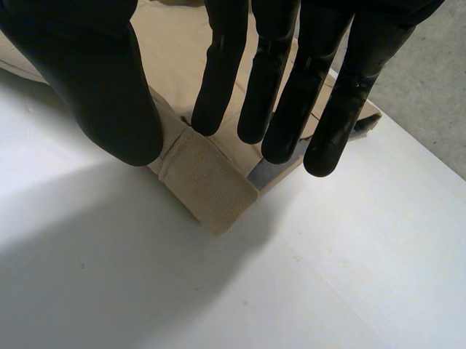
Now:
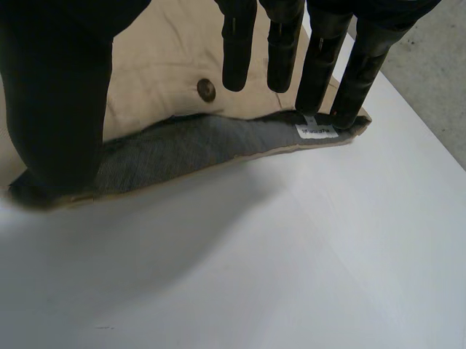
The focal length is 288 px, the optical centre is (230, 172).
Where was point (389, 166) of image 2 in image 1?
[403, 196]
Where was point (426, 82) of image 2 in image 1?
[407, 96]
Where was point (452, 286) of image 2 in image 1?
out of view
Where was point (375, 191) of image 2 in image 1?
[400, 233]
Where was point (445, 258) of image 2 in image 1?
out of view
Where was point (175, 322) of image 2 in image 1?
out of view
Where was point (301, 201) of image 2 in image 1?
[325, 276]
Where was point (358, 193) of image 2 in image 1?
[384, 240]
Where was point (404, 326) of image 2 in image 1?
out of view
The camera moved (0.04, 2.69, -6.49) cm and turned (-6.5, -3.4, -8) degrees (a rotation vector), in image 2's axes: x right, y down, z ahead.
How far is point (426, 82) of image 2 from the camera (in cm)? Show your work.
Same point in image 1: (407, 96)
Lens distortion: small
Without the rotation = (407, 96) rotated by (6.5, 3.4, 8) degrees = (450, 85)
Disparity in x = 450 - 426 = 24 px
Pixels from centre = 450 - 230 = 220 px
Depth = (focal length * move right - pixels from centre * move ahead) / disparity = (288 * 0.04 - 220 * (-6.49)) / 24 = (11.52 - (-1427.8)) / 24 = 1439.32 / 24 = 60.0 cm
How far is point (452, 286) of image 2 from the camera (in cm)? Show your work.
Same point in image 1: out of view, so can't triangulate
Depth ≈ 31.7 cm
